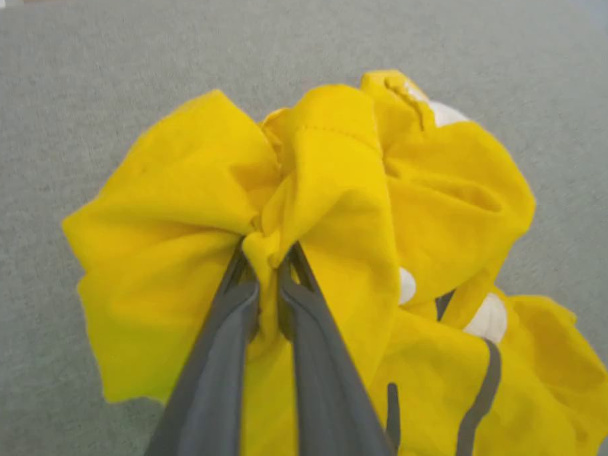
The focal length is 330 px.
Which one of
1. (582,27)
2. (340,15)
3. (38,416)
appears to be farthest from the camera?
(582,27)

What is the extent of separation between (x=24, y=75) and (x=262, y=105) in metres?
0.136

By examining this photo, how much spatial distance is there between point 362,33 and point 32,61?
231 mm

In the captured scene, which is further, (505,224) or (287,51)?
(287,51)

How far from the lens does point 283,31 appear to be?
9.13 inches

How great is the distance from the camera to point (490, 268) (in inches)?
6.38

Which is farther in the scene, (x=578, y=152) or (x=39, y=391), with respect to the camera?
(x=578, y=152)

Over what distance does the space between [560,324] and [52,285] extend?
0.833 ft

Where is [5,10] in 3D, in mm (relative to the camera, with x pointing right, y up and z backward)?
(-184, 136, -166)

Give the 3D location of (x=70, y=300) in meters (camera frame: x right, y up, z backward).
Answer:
(-0.100, -0.031, -0.127)

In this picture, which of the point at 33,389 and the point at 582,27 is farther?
the point at 582,27

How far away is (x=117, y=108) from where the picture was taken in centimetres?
16.5

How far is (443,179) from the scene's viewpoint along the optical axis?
154 millimetres

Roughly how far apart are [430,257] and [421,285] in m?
0.012

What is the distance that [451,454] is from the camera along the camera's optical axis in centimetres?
15.0

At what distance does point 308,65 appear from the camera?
8.85 inches

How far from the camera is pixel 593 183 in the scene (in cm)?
28.9

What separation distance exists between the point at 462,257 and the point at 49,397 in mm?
176

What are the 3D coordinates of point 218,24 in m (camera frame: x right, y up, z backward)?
(-0.059, 0.141, -0.213)

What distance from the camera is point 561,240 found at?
0.250 metres

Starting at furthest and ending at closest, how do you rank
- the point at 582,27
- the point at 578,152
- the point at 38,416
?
the point at 582,27 > the point at 578,152 > the point at 38,416

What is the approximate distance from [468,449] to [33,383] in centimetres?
18.7

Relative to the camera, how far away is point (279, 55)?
0.723ft
